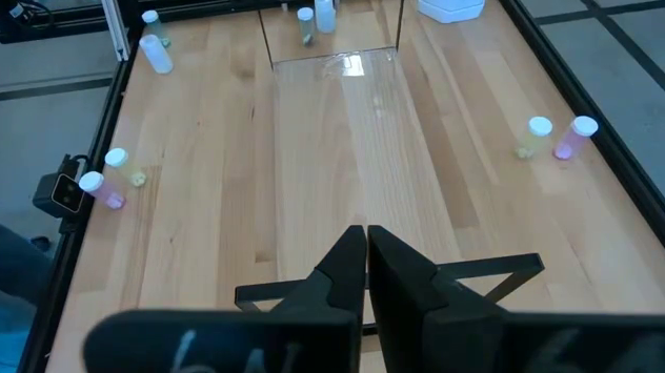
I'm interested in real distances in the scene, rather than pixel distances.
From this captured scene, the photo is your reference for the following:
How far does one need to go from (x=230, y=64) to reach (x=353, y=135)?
309mm

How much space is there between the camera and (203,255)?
0.428 metres

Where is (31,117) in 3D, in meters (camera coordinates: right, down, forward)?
(-1.560, -0.358, 1.733)

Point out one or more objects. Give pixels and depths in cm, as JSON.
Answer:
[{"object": "shelf", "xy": [342, 103], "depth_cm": 48.8}]

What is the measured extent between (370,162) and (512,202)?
19.0 centimetres

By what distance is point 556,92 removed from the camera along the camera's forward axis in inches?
20.73

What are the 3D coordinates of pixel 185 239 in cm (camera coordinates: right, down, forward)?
(-19.1, 6.8, 44.2)

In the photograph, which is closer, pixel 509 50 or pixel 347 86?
pixel 347 86

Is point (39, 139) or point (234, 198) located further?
point (39, 139)

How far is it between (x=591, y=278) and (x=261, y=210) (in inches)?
15.75

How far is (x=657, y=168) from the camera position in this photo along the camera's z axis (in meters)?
1.365

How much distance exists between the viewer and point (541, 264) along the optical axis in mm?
221

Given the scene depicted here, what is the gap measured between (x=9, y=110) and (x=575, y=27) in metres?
3.074

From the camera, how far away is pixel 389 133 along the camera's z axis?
1.485ft

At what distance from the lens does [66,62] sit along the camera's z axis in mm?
1860

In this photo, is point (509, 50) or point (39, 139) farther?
point (39, 139)

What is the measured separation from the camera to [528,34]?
23.10 inches

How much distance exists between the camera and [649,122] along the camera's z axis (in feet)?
4.862
